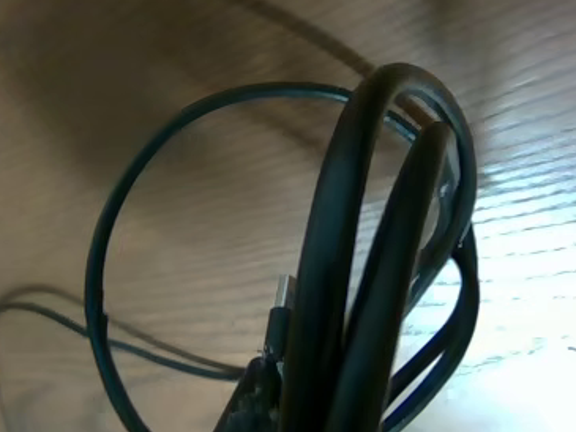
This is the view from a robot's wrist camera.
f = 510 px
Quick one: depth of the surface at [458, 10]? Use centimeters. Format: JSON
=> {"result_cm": 15.3}
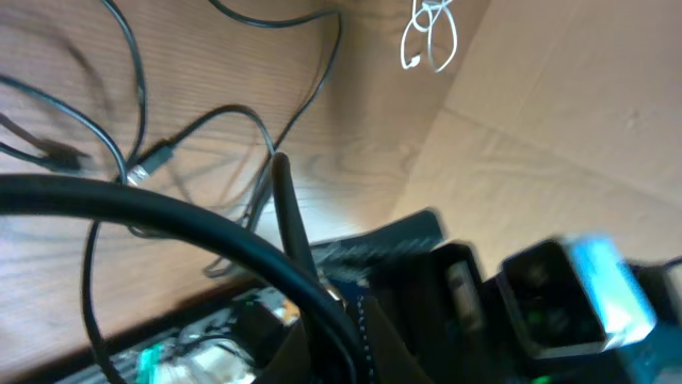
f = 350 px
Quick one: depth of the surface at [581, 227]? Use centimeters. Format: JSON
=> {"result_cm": 72.7}
